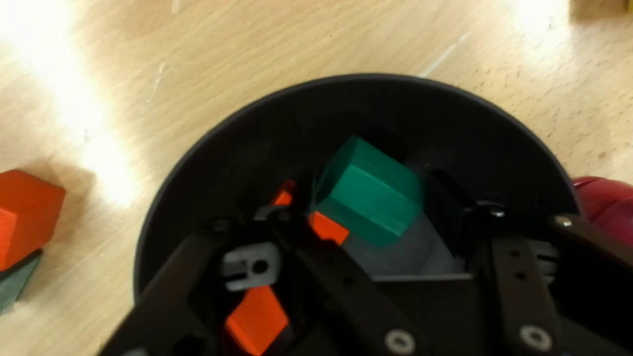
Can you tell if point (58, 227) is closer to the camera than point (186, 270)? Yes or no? no
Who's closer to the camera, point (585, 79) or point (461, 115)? point (461, 115)
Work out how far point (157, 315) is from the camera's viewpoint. around 3.1 in
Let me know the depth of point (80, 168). around 7.5 in
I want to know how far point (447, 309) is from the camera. around 3.3 in
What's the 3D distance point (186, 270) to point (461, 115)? around 4.3 in
